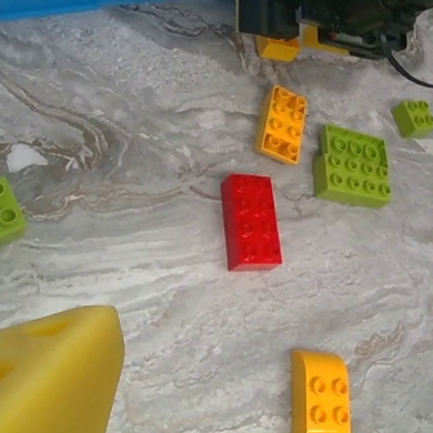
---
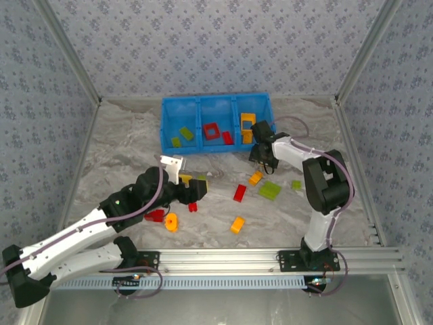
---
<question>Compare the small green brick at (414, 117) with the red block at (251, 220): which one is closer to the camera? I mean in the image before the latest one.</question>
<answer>The red block</answer>
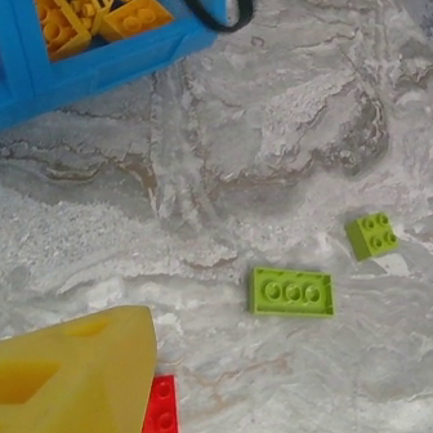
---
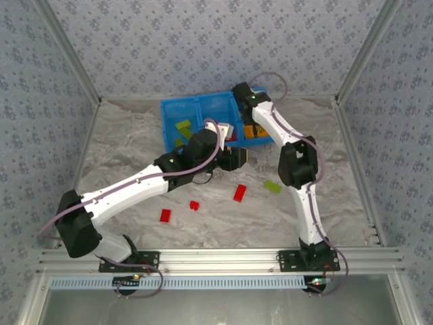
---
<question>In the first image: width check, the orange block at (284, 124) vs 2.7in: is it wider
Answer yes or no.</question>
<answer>No</answer>
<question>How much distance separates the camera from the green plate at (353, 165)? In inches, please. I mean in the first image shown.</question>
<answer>16.1in</answer>
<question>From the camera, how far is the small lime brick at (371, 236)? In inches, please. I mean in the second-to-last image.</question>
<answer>16.1in</answer>
